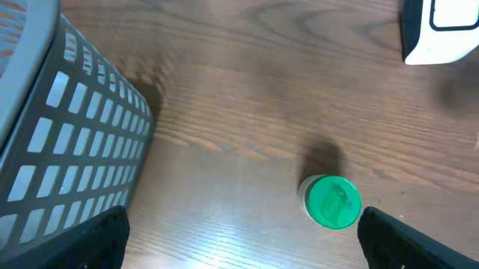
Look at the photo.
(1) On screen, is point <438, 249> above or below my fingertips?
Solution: below
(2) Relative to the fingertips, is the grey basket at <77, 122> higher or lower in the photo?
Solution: higher
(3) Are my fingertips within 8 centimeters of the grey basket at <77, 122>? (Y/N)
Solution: N
